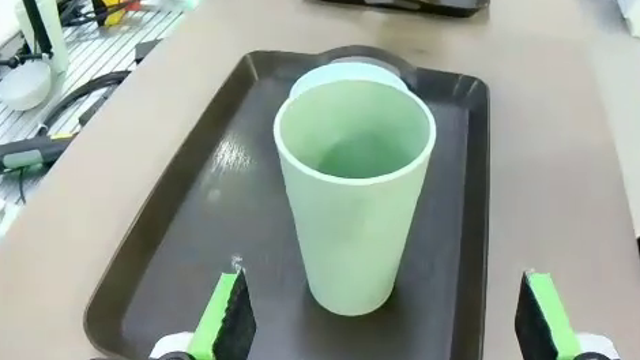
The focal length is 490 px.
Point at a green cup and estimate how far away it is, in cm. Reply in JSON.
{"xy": [353, 199], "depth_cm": 24.3}
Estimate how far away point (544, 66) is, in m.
0.63
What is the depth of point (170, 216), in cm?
41.0
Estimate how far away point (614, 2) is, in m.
2.93
